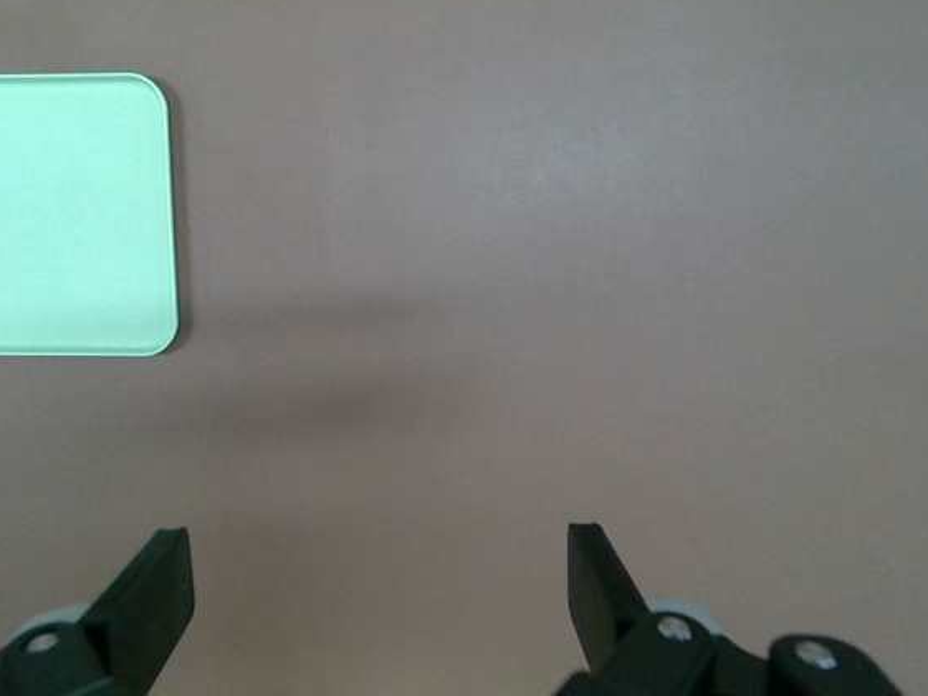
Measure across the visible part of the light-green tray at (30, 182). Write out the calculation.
Actual span ≈ 26.7 cm
Opposite edges: (33, 76), (33, 354)
Apparent span = 354 − 76 = 278 px
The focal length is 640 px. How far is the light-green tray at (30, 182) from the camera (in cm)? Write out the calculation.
Depth = focal length × actual span / apparent span = 640 × 26.7 / 278 = 61.5 cm
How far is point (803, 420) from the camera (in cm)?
60.8
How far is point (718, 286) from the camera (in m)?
0.596
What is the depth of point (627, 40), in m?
0.572
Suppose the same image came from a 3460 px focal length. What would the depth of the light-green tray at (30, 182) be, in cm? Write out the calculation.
Depth = focal length × actual span / apparent span = 3460 × 26.7 / 278 = 332.3 cm
